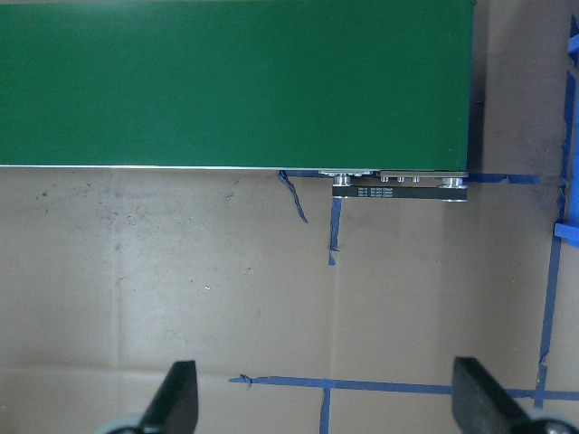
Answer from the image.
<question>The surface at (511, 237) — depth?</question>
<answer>It's roughly 0.454 meters from the lens.</answer>
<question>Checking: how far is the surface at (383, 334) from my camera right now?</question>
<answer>Depth: 0.472 meters.</answer>
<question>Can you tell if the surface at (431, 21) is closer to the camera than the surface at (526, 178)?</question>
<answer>yes</answer>
